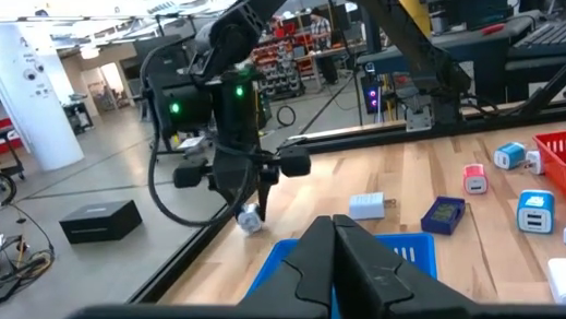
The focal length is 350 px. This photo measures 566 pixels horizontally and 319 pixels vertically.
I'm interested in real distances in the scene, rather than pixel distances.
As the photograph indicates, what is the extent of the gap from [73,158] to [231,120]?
17.134 feet

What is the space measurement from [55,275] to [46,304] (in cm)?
35.3

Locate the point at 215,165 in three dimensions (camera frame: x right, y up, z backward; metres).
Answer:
(-0.087, -0.008, -0.463)

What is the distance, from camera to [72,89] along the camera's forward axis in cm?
501.7

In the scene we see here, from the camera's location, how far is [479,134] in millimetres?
654

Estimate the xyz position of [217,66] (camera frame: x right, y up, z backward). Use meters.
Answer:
(-0.080, 0.114, -0.439)

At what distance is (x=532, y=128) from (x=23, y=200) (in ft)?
16.035

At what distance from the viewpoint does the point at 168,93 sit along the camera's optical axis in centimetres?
42.0

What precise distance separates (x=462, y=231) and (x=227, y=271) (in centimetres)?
28.8

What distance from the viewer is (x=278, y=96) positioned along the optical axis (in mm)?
4984

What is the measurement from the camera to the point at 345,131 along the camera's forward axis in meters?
0.825

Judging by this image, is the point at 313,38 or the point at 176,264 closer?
the point at 176,264

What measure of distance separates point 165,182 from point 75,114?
8.061 ft

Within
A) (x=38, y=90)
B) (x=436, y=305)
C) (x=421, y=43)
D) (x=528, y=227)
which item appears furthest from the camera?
(x=38, y=90)

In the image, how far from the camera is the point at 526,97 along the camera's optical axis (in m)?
0.900

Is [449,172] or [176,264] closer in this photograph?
[176,264]

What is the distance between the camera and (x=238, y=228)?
54.9 centimetres

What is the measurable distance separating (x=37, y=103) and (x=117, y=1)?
164.7 centimetres

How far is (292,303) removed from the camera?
0.183 ft

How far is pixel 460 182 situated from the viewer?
1.652ft

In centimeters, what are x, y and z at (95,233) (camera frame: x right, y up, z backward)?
(-144.4, -56.9, -276.7)

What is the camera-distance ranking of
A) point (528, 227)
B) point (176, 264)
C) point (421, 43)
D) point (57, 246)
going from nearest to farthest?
1. point (528, 227)
2. point (176, 264)
3. point (421, 43)
4. point (57, 246)

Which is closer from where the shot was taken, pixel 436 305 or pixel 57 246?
pixel 436 305
